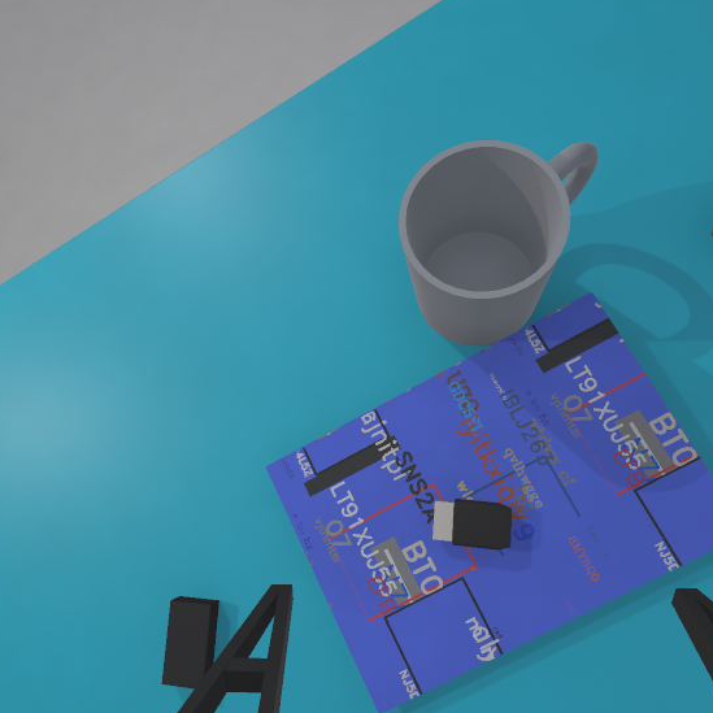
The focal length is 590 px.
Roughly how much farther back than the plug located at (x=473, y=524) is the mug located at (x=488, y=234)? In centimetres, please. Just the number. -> 4.5
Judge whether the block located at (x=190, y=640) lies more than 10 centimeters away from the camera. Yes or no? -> yes
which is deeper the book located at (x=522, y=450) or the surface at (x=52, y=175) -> surface at (x=52, y=175)
